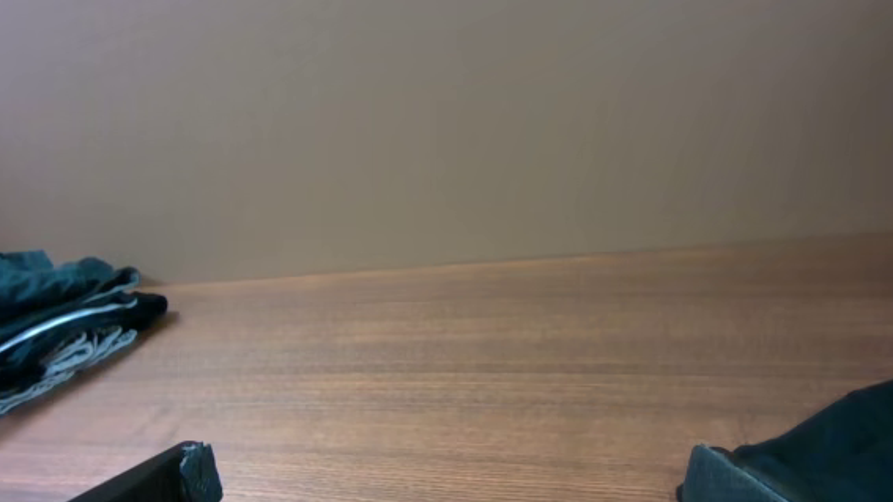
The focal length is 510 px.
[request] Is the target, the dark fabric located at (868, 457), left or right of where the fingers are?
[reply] Right
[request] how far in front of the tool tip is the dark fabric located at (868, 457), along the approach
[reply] 150 mm
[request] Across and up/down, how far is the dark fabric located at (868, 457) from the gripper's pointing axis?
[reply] Right: 235 mm; down: 139 mm
